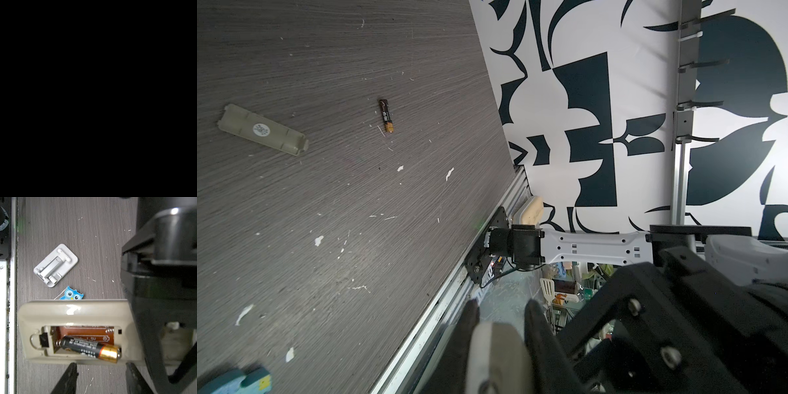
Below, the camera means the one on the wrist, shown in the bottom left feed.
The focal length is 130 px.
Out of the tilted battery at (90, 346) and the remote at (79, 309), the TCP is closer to the tilted battery.
